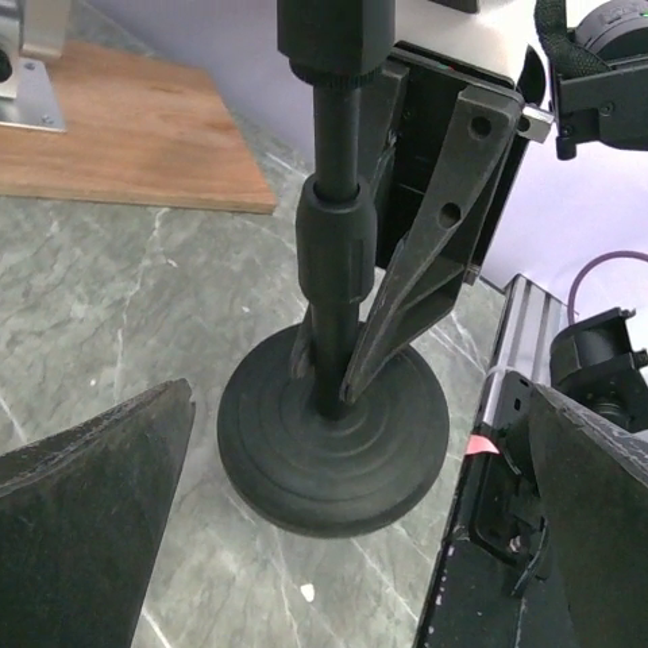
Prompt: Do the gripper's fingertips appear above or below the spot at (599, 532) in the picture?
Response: above

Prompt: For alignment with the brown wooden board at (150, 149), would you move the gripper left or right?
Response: left

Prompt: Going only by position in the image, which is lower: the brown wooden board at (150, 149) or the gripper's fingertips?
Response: the gripper's fingertips

